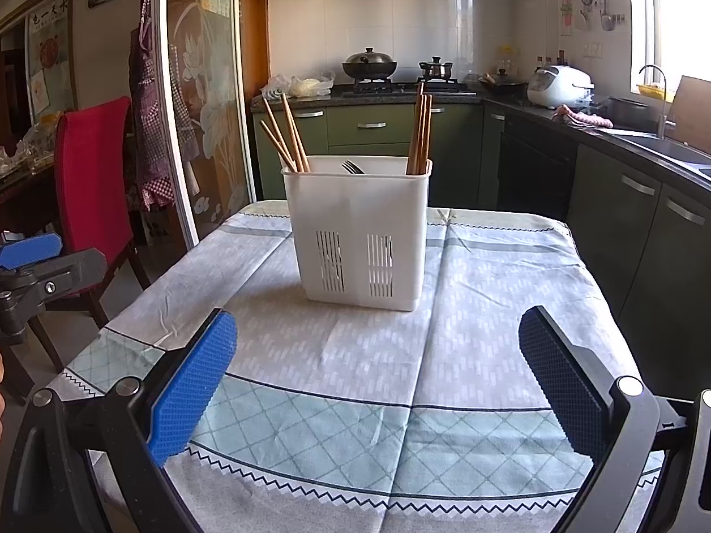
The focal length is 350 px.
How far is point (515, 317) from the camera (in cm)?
35.1
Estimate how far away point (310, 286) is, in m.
0.385
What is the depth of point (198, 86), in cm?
108.9
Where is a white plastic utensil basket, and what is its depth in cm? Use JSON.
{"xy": [359, 228], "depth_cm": 33.5}
